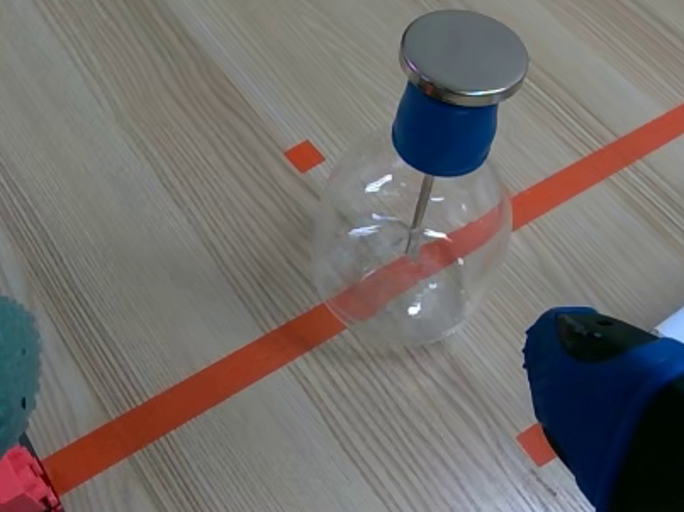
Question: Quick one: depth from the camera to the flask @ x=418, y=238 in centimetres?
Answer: around 28.3cm

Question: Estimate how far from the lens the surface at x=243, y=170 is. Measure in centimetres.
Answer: around 40.3cm

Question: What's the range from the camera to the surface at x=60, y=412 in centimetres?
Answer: around 31.3cm

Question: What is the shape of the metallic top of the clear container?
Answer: The metallic top is round and flat, like a disc.

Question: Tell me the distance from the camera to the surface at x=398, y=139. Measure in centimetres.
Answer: around 26.7cm

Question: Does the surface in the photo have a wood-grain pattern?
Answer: Yes, the surface has a visible wood-grain pattern.

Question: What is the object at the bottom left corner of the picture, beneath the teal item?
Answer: It is a pink object that resembles a toy building brick.

